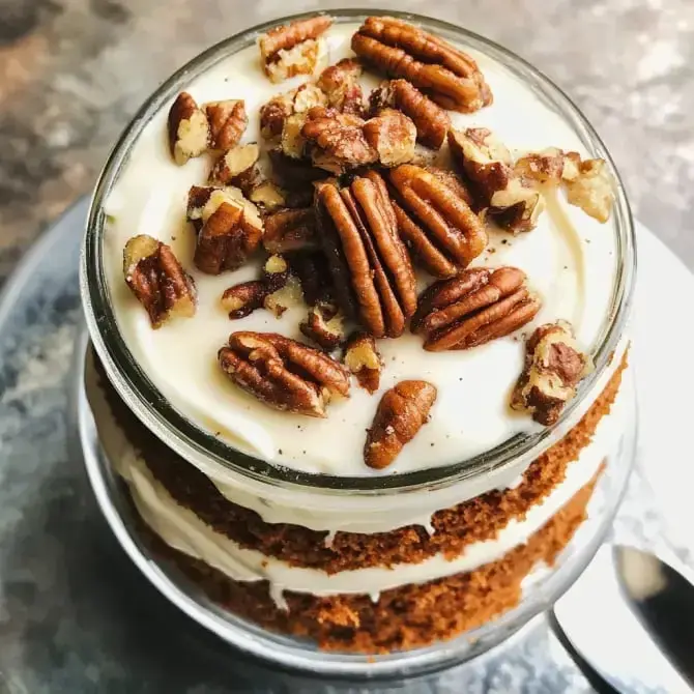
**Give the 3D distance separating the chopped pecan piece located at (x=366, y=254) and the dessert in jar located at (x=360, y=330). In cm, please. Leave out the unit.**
1

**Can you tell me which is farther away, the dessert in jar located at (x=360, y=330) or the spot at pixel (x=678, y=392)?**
spot at pixel (x=678, y=392)

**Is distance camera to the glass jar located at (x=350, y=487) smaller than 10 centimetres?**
Nope.

